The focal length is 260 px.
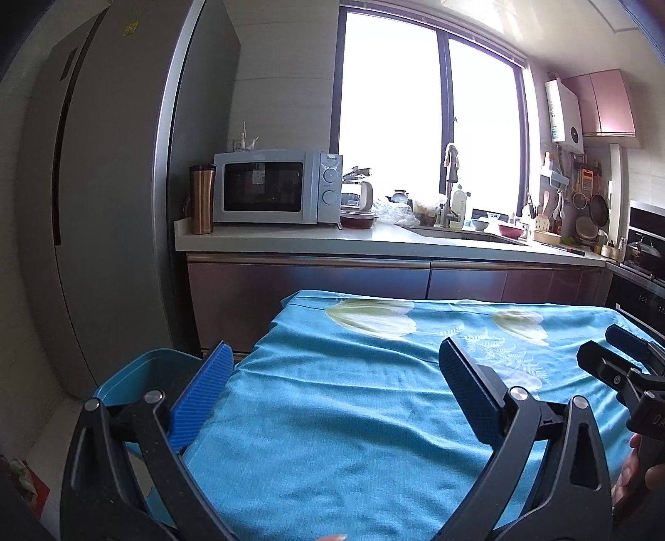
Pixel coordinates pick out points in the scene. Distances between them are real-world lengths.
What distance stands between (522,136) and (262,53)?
179.2 centimetres

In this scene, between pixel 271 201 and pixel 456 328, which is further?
pixel 271 201

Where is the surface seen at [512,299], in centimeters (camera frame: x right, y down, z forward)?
(68.5, 11.6, 81.6)

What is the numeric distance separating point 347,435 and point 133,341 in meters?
0.760

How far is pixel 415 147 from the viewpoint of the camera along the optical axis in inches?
50.61

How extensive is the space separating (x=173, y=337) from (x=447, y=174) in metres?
1.191

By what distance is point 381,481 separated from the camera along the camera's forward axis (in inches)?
5.93

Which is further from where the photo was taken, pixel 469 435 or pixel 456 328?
pixel 456 328

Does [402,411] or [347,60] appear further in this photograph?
[347,60]

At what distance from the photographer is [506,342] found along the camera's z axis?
0.352m

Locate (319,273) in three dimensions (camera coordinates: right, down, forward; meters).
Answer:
(-0.042, 0.012, 0.700)

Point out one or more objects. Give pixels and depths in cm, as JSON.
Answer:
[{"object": "tumbler", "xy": [203, 199], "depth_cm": 64.7}, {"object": "bin", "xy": [137, 375], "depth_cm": 30.5}, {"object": "microwave", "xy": [277, 187], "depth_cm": 80.2}]

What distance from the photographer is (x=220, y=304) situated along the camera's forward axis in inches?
27.32

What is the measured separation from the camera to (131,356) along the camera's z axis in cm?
60.7

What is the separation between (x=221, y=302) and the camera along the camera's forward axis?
27.26 inches

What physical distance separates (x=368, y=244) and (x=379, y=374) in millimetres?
454

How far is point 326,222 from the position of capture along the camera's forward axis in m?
0.869

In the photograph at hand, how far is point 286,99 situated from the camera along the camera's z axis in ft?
3.389
